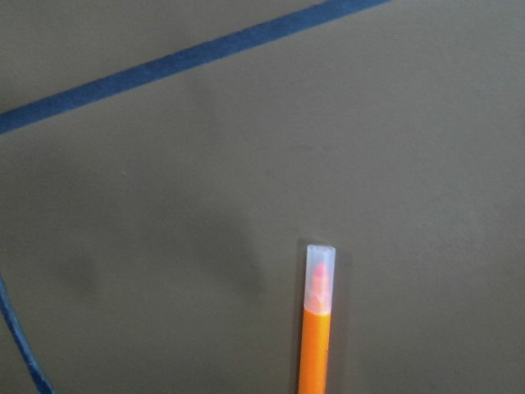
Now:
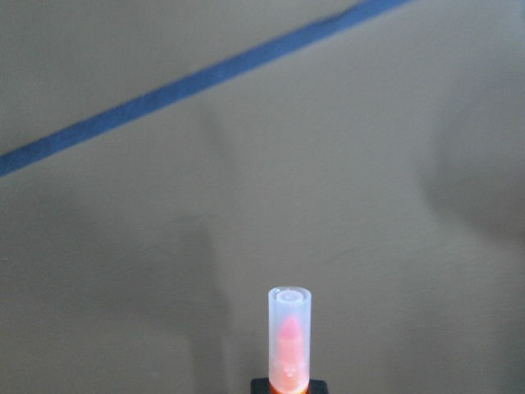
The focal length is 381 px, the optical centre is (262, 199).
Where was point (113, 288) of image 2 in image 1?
[223, 208]
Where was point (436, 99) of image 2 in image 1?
out of view
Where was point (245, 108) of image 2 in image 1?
[367, 40]
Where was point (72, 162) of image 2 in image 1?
[193, 82]
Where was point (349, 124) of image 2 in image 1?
[465, 64]
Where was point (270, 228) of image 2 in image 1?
[377, 162]
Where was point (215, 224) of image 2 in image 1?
[325, 154]
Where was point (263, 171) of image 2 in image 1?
[377, 104]
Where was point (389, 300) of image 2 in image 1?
[481, 239]
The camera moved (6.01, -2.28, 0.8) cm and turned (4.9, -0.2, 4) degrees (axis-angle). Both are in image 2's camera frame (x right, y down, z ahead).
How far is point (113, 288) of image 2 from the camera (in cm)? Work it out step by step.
Match in image 1: (223, 208)
Lens distortion: small
Corrected for the turn = (223, 208) rotated by (-4.9, 0.2, -4) degrees = (226, 243)
Disparity in x = 226 - 113 = 113 px
Pixels from centre = 226 - 262 = -36 px
Depth = (focal length * move right - pixels from centre * move ahead) / disparity = (381 * 6.01 - (-36) * 0.8) / 113 = (2289.81 - (-28.8)) / 113 = 2318.61 / 113 = 20.5 cm
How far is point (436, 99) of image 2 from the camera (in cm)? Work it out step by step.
Match in image 1: out of view, so can't triangulate
Depth by eye: about 20.4 cm
